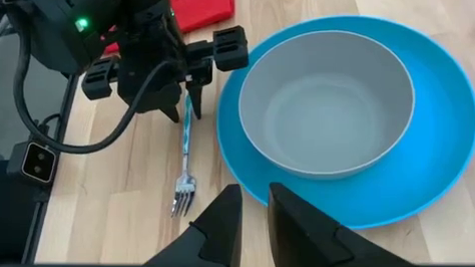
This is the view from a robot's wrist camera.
Teleop here, how wide is the bowl so I can set the jaws? [centimeters]
15.6 cm.
Which is nearest the camera out of the plate and the thin silver fork?
The plate.
What distance is there between the bowl at [326, 100] and the thin silver fork at [185, 184]? [centimeters]
18.3 cm.
